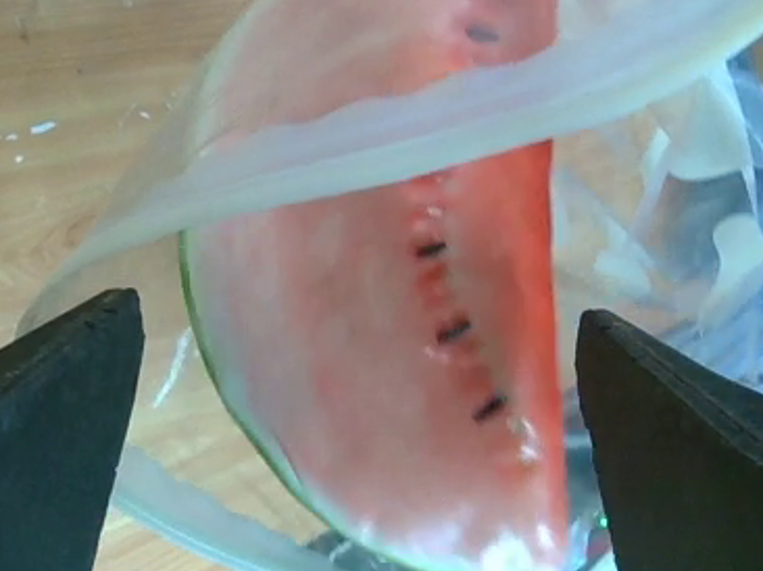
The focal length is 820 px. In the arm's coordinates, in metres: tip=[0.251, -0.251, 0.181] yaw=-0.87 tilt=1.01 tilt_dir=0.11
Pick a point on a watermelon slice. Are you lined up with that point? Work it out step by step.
Watermelon slice: at (376, 328)
Spot straight below the gripper: (321, 312)
Error right in the picture ~ 0.009 m
Error up in the picture ~ -0.003 m
Picture right, in the arm's axes = (cos(yaw), sin(yaw)) = (cos(-0.87), sin(-0.87)) = (0.645, -0.764)
Picture up, in the arm's axes = (-sin(yaw), cos(yaw)) = (0.764, 0.645)
Move = error right * picture right + error up * picture up = 0.009 * (0.645, -0.764) + (-0.003) * (0.764, 0.645) = (0.004, -0.009) m
Target = tip + move = (0.251, -0.251) + (0.004, -0.009) = (0.255, -0.260) m
Distance to move = sqrt(0.004**2 + (-0.009)**2) = 0.010 m
Lined up (within 0.02 m)? 0.010 < 0.02, so yes
